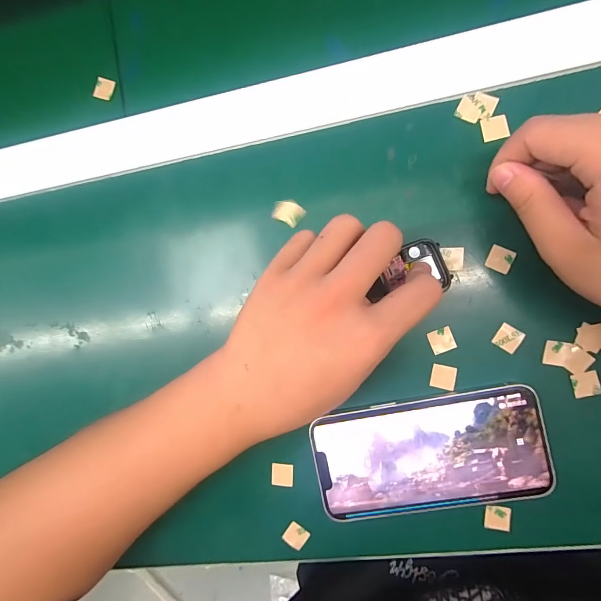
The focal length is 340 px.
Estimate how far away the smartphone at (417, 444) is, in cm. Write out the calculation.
Edge pixels: (317, 472), (547, 436)
True size parallel to the image plane ≈ 15.2 cm
Apparent size = √((547 - 317)² + (472 - 436)²) = 233 px
Distance from the camera = focal length × true size / apparent size = 340 × 15.2 / 233 = 22.2 cm
